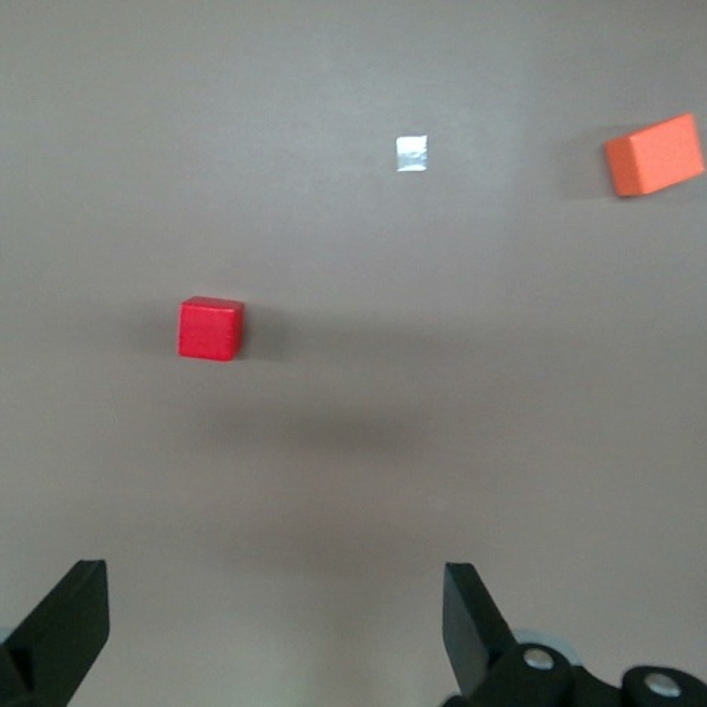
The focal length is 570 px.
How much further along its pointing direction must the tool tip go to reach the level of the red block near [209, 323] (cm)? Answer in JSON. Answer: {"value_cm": 34}
